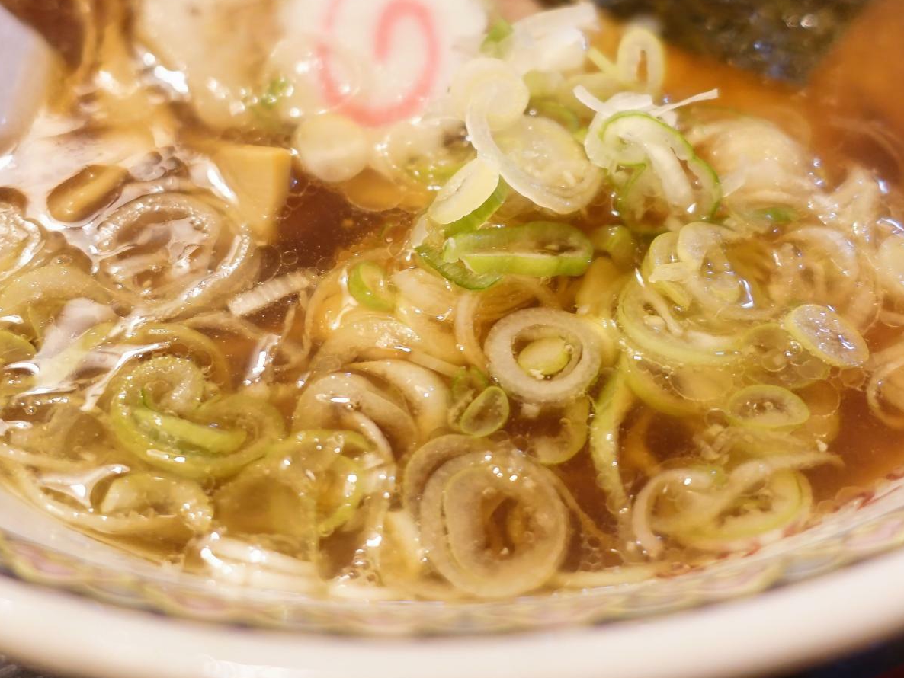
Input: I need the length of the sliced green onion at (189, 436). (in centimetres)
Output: roughly 1.8 centimeters
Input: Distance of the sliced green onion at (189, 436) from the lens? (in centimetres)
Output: roughly 13.8 centimeters
